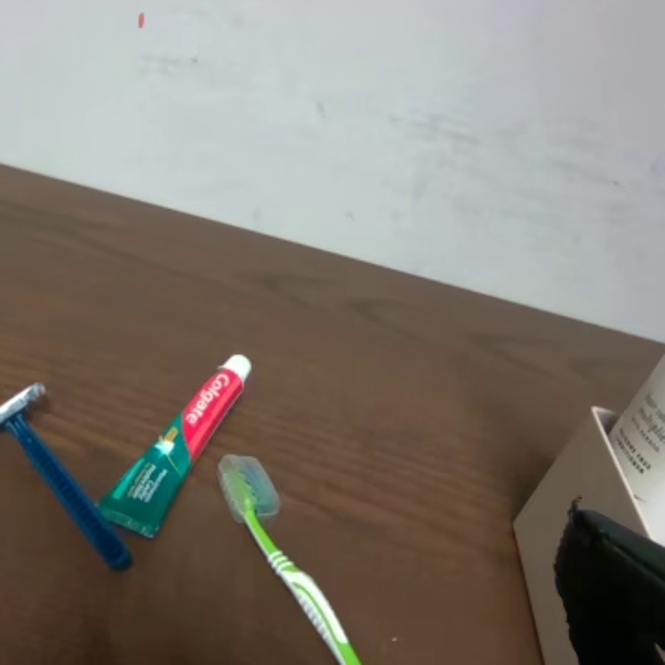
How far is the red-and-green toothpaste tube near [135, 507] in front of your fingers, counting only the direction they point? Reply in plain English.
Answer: Roughly 15.4 cm.
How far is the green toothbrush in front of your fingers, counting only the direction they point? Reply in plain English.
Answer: Roughly 18.1 cm.
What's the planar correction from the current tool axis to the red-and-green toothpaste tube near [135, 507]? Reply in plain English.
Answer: It's 6.1 cm to the left and 13.2 cm down.
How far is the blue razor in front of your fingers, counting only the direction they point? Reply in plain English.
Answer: Roughly 20.2 cm.
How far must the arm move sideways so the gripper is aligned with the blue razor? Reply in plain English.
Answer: Maybe 13.8 cm to the left.
